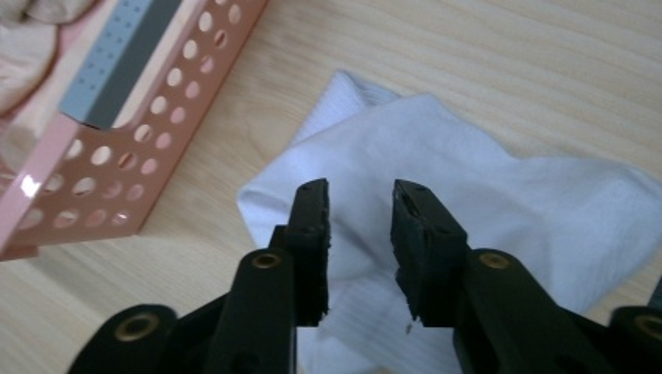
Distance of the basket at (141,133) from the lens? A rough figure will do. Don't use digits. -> six inches
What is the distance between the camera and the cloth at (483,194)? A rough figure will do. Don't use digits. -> six inches
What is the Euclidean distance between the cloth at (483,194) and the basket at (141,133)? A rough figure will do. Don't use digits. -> seven inches
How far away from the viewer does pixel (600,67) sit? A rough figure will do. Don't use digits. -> six inches
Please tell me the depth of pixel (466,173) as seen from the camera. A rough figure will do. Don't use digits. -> six inches
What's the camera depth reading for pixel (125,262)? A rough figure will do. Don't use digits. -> eight inches
